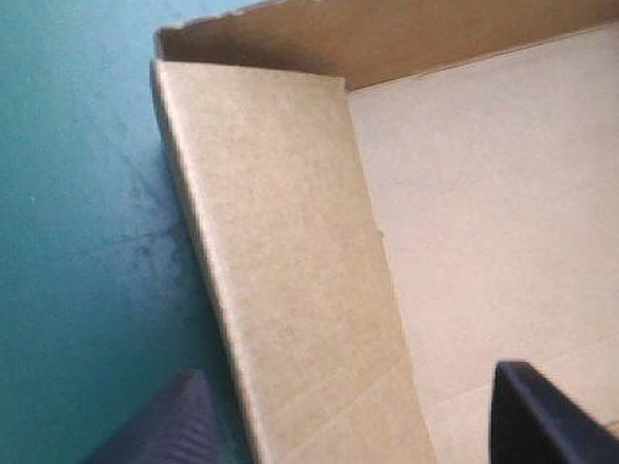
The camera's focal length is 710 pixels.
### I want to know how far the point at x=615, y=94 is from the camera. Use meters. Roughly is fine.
0.33

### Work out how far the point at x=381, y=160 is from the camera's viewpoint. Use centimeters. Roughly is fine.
31

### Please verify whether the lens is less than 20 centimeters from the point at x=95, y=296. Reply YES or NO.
NO

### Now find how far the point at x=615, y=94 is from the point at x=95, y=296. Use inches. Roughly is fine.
10

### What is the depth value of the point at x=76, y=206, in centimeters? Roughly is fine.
29

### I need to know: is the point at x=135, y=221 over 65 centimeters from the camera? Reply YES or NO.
NO

